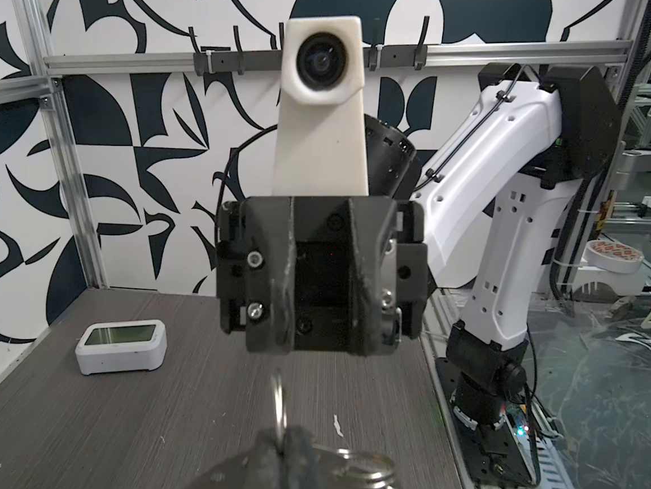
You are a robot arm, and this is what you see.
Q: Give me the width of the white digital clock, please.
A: 8.1 cm
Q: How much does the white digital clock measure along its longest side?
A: 14.6 cm
